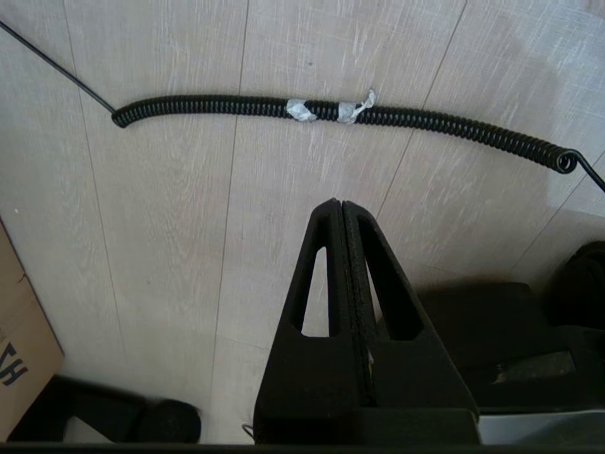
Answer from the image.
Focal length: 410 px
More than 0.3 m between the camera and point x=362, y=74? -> Yes
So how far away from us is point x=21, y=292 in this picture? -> That's 0.772 m.
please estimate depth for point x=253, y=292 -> Around 0.693 m.
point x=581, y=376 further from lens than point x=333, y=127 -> No
